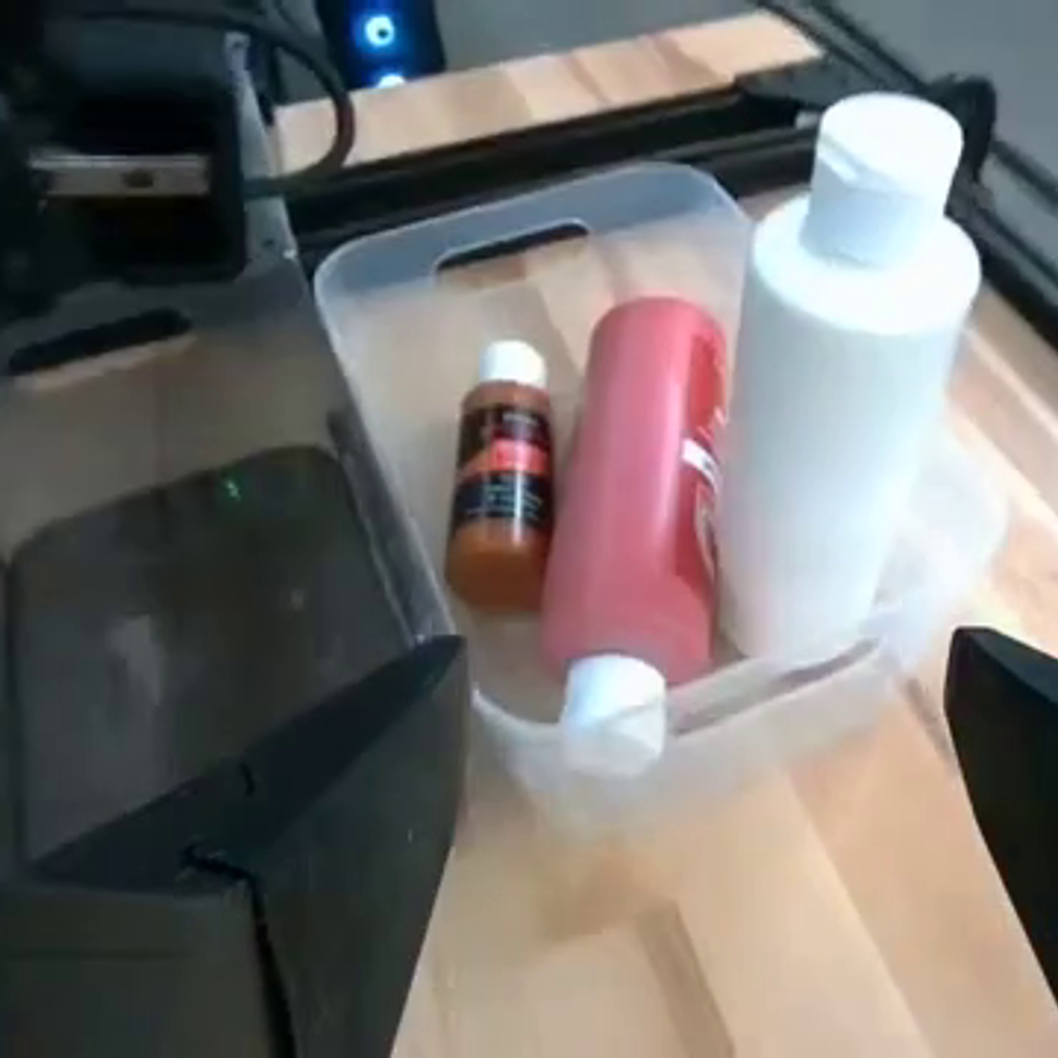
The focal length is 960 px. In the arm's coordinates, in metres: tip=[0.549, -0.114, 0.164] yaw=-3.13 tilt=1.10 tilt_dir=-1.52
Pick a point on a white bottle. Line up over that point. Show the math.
White bottle: pixel (862, 263)
Spot straight below the gripper: (729, 1053)
Error right in the picture ~ 0.032 m
Error up in the picture ~ 0.105 m
Picture right, in the arm's axes = (cos(yaw), sin(yaw)) = (cos(-3.13), sin(-3.13)) = (-1.000, -0.012)
Picture up, in the arm's axes = (-sin(yaw), cos(yaw)) = (0.012, -1.000)
Move = error right * picture right + error up * picture up = 0.032 * (-1.000, -0.012) + 0.105 * (0.012, -1.000) = (-0.031, -0.105) m
Goal = tip + move = (0.549, -0.114) + (-0.031, -0.105) = (0.518, -0.219) m
Length of the move = sqrt((-0.031)**2 + (-0.105)**2) = 0.109 m
Already lined up (within 0.02 m)? 0.109 >= 0.02, so no
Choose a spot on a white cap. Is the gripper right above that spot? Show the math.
White cap: pixel (889, 148)
Spot straight below the gripper: (729, 1053)
Error right in the picture ~ 0.037 m
Error up in the picture ~ 0.113 m
Picture right, in the arm's axes = (cos(yaw), sin(yaw)) = (cos(-3.13), sin(-3.13)) = (-1.000, -0.012)
Picture up, in the arm's axes = (-sin(yaw), cos(yaw)) = (0.012, -1.000)
Move = error right * picture right + error up * picture up = 0.037 * (-1.000, -0.012) + 0.113 * (0.012, -1.000) = (-0.036, -0.113) m
Goal = tip + move = (0.549, -0.114) + (-0.036, -0.113) = (0.513, -0.227) m
Length of the move = sqrt((-0.036)**2 + (-0.113)**2) = 0.119 m
Lined up (within 0.02 m)? 0.119 >= 0.02, so no
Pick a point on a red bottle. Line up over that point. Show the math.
Red bottle: pixel (627, 612)
Spot straight below the gripper: (729, 1053)
Error right in the picture ~ -0.022 m
Error up in the picture ~ 0.094 m
Picture right, in the arm's axes = (cos(yaw), sin(yaw)) = (cos(-3.13), sin(-3.13)) = (-1.000, -0.012)
Picture up, in the arm's axes = (-sin(yaw), cos(yaw)) = (0.012, -1.000)
Move = error right * picture right + error up * picture up = -0.022 * (-1.000, -0.012) + 0.094 * (0.012, -1.000) = (0.023, -0.094) m
Goal = tip + move = (0.549, -0.114) + (0.023, -0.094) = (0.572, -0.208) m
Length of the move = sqrt(0.023**2 + (-0.094)**2) = 0.097 m
Already lined up (within 0.02 m)? 0.097 >= 0.02, so no
